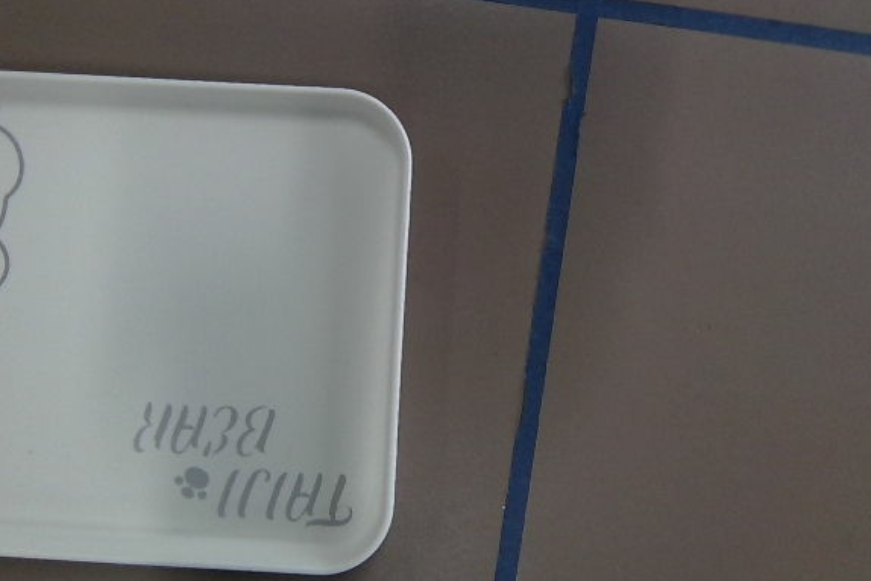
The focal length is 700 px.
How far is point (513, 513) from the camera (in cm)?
33.7
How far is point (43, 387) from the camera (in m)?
0.33
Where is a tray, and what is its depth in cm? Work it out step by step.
Pixel: (173, 254)
Edge pixels: (152, 563), (177, 80)
Size in the image = √((177 − 152)² + (563 − 80)²) = 484 px
Real size ≈ 22.8 cm
Distance = focal length × real size ÷ size in the image = 700 × 22.8 ÷ 484 = 33.0 cm
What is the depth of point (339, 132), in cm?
33.0
